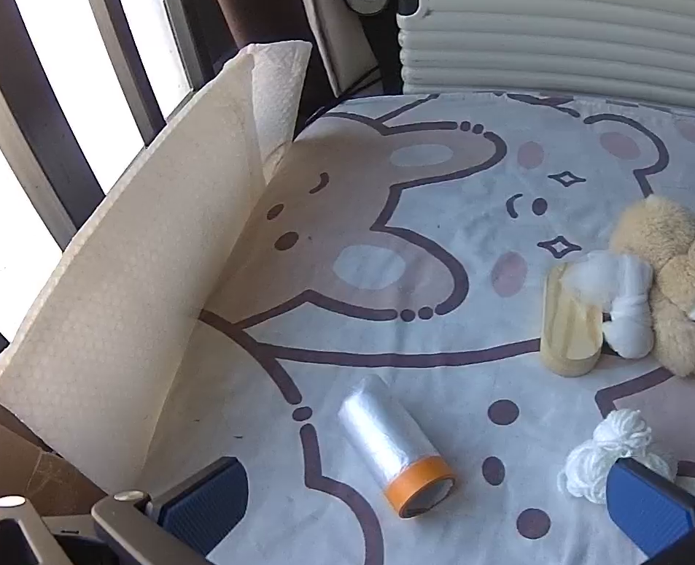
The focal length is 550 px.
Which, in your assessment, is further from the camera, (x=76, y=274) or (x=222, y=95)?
(x=222, y=95)

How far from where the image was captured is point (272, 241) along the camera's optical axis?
1.715ft

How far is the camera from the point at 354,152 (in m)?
0.591

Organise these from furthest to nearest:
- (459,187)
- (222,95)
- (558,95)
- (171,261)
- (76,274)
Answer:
(558,95)
(459,187)
(222,95)
(171,261)
(76,274)

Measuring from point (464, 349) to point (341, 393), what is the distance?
0.315 ft

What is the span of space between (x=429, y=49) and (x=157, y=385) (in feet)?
1.548

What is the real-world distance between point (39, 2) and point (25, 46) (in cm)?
8.4

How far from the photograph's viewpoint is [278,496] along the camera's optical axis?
34.7 centimetres

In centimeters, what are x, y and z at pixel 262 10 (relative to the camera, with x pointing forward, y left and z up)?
(56.1, 10.5, 30.8)

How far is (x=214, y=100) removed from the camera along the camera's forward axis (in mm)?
467

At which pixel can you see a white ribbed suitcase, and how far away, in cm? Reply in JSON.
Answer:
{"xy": [580, 22], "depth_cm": 52.4}

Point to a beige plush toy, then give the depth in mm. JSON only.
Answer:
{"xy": [693, 288], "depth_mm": 319}

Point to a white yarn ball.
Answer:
(610, 450)

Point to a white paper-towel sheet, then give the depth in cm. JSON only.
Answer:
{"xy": [137, 271], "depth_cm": 37.9}

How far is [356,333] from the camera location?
42.5cm

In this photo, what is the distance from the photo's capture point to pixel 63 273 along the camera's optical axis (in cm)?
32.5

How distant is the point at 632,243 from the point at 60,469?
1.536 ft

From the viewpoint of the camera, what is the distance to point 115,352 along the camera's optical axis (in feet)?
1.179

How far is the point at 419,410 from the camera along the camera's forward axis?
369mm

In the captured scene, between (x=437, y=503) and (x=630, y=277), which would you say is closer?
(x=437, y=503)

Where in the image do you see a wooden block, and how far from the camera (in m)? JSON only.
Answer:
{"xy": [571, 325], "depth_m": 0.364}

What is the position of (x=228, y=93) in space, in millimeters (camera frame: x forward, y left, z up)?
(482, 114, 176)
